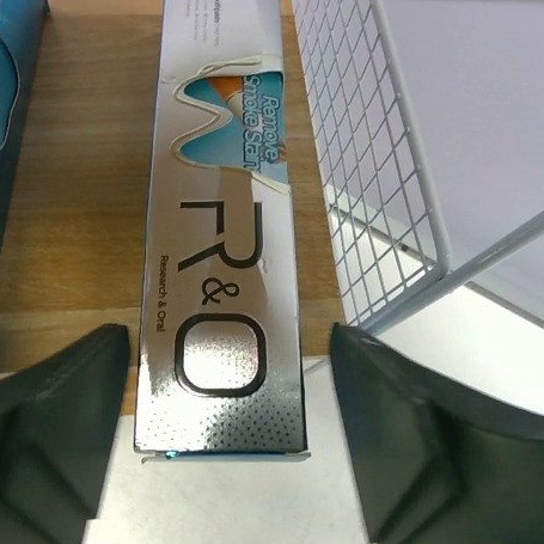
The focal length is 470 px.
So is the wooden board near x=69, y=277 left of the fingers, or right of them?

Left.

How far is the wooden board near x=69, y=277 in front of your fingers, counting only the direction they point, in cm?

3.1 centimetres.

